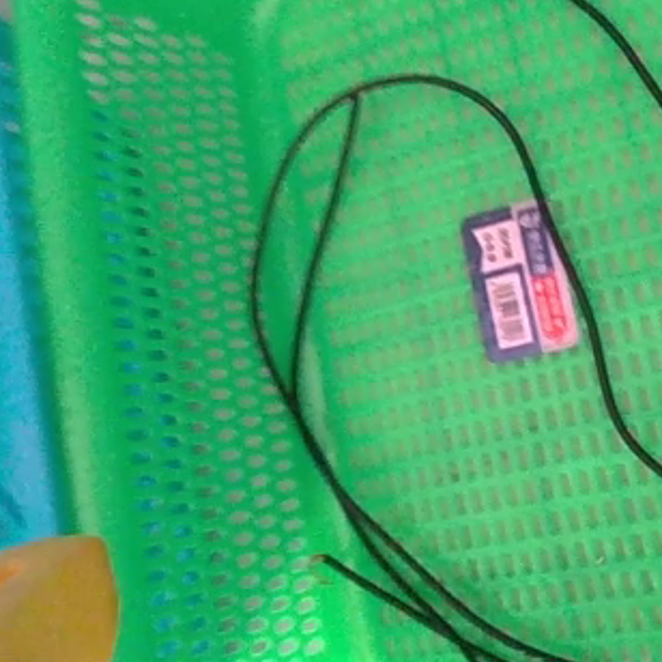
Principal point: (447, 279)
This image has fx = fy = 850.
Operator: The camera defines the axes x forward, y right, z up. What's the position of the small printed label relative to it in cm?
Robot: (30.3, 2.7, -0.2)
